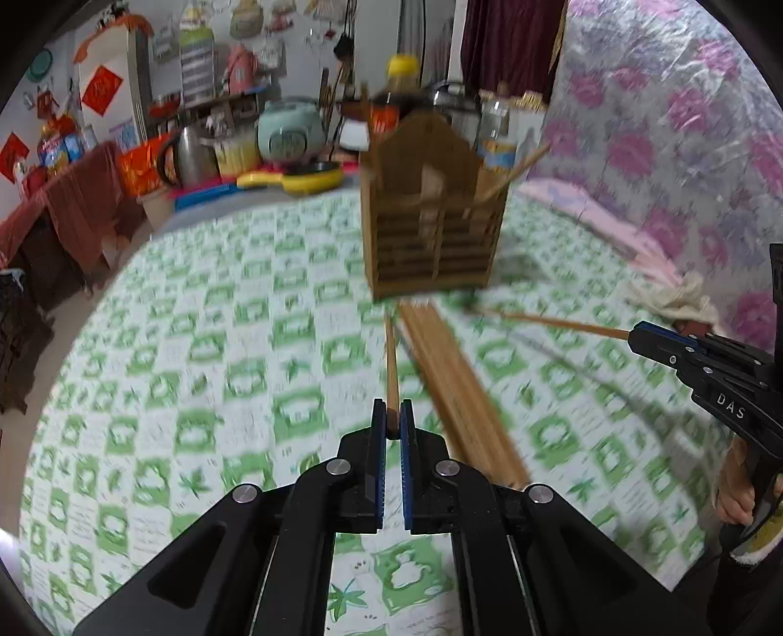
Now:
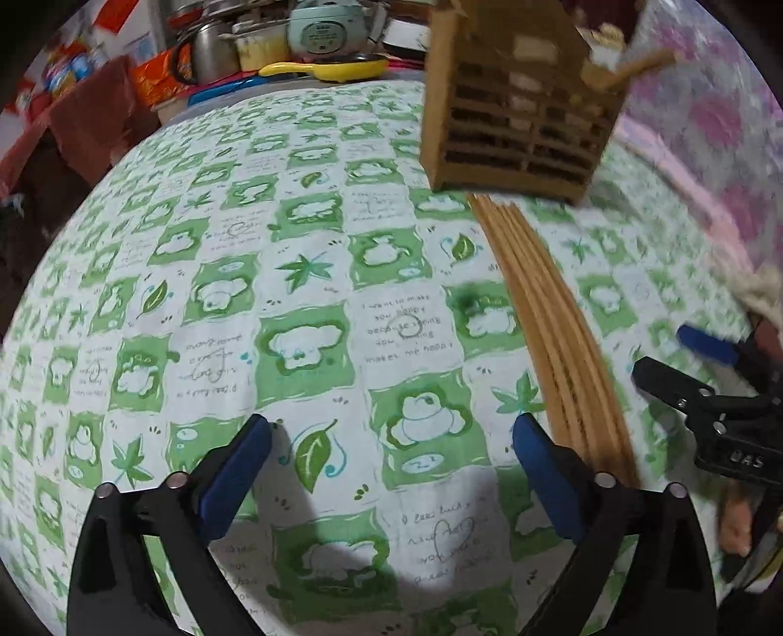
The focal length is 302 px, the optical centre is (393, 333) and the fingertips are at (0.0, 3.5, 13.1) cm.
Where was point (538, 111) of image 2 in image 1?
[437, 233]
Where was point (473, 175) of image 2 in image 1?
[400, 287]
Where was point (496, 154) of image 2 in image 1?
[415, 270]
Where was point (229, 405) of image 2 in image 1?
[259, 444]
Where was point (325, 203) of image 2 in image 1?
[303, 321]
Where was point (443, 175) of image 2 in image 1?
[379, 291]
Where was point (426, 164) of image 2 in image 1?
[368, 280]
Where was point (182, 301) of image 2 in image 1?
[220, 388]
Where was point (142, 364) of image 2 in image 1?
[197, 426]
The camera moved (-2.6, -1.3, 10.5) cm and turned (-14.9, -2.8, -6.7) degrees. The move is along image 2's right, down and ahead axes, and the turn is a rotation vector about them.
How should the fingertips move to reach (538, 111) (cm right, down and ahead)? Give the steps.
In image 1: (437, 233)
Lens distortion: too large to triangulate
Estimated depth ≈ 14.5 cm
Right of the camera ≈ 9.9 cm
Down from the camera ≈ -15.1 cm
Offset = (right, down, depth) - fingertips = (9.9, -15.1, 14.5) - (0.0, 3.5, 13.1) = (9.9, -18.6, 1.4) cm
Would closing now pinch that exact spot? no
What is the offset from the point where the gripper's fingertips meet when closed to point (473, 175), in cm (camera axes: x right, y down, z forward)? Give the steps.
In image 1: (400, 287)
Lens distortion: too large to triangulate
Estimated depth ≈ 19.2 cm
Right of the camera ≈ 5.8 cm
Down from the camera ≈ -11.4 cm
Offset = (right, down, depth) - fingertips = (5.8, -11.4, 19.2) - (0.0, 3.5, 13.1) = (5.8, -14.9, 6.1) cm
Would closing now pinch that exact spot? no
